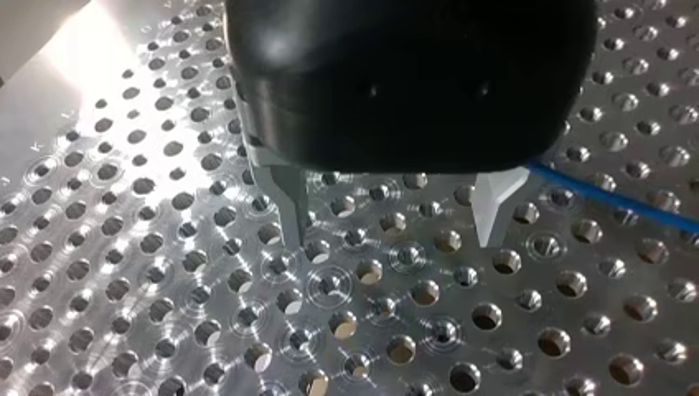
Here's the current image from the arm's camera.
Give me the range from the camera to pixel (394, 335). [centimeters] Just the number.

15.7

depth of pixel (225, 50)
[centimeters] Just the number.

23.9

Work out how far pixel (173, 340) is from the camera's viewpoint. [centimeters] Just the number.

16.7

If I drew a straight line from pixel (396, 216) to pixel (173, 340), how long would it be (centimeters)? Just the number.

8.6

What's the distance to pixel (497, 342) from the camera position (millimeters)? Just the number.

151

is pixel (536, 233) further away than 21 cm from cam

No.

